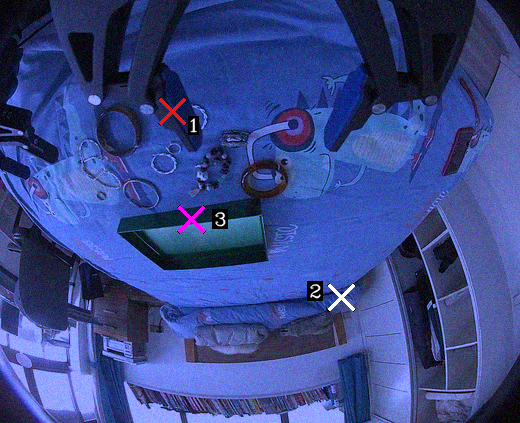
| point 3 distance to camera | 334 mm |
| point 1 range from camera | 73 mm |
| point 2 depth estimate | 1314 mm |
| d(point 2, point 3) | 1400 mm |
